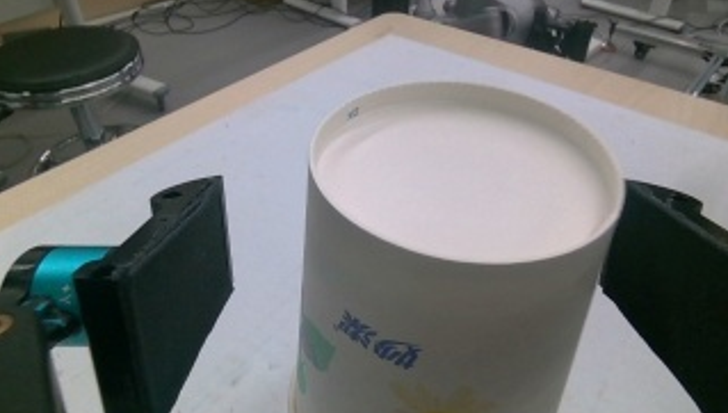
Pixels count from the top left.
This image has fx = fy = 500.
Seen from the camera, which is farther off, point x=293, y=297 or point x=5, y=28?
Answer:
Point x=5, y=28.
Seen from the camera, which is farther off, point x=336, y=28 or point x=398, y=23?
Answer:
Point x=336, y=28.
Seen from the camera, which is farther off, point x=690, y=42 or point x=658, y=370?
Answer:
Point x=690, y=42.
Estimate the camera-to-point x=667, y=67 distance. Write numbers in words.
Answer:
One hundred ninety-eight centimetres.
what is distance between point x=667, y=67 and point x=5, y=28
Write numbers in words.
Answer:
Two hundred sixty-three centimetres.
